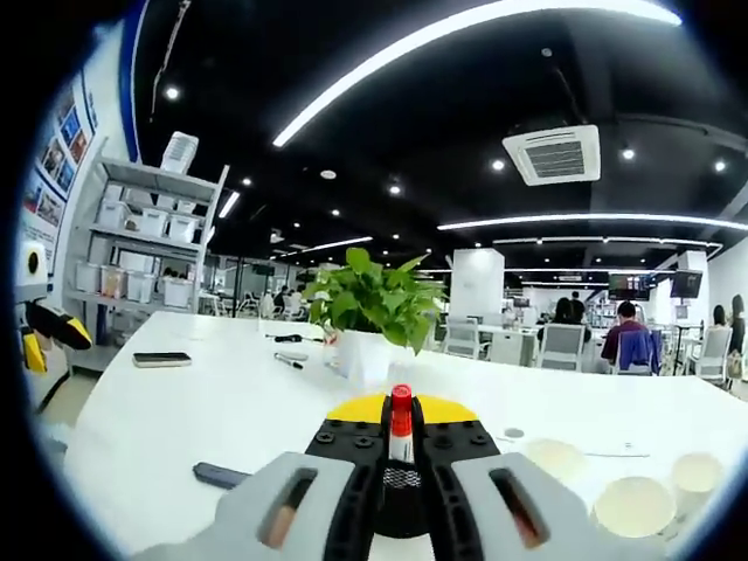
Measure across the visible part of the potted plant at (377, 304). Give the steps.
Actual span ≈ 26.4 cm
Endpoints: (346, 251), (402, 346)
Span in pixels = √((402 − 346)² + (346 − 251)²) = 110 px
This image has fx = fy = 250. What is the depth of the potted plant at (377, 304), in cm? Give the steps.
Distance from the camera = focal length × actual span ÷ span in pixels = 250 × 26.4 ÷ 110 = 60.0 cm
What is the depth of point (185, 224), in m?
1.589
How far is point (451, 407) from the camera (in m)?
0.090
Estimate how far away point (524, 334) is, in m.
2.725
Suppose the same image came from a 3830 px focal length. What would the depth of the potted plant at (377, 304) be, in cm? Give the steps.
Distance from the camera = focal length × actual span ÷ span in pixels = 3830 × 26.4 ÷ 110 = 919.2 cm
